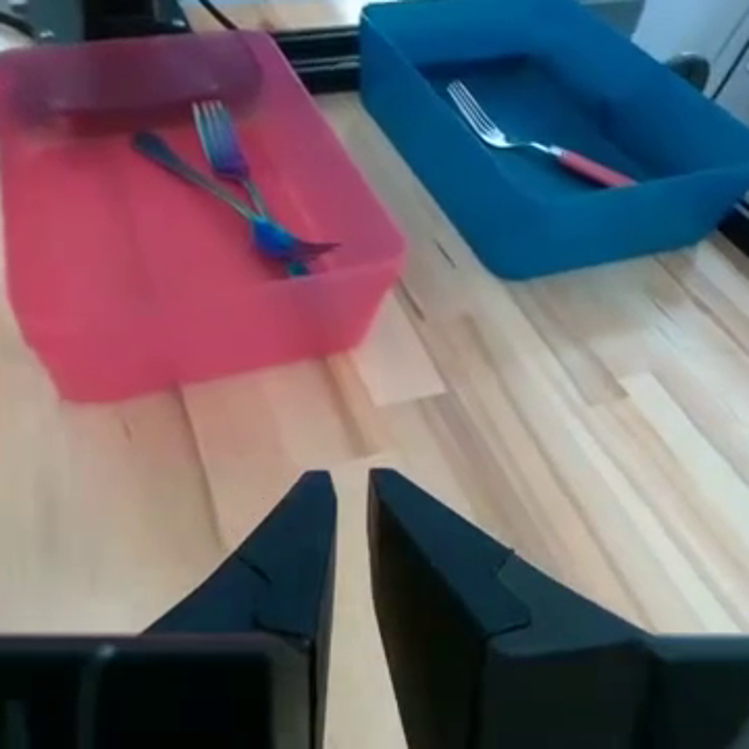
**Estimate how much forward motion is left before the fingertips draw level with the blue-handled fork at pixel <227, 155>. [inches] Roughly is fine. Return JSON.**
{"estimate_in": 15}

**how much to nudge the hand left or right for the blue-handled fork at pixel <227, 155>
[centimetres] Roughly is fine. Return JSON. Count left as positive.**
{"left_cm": 6}

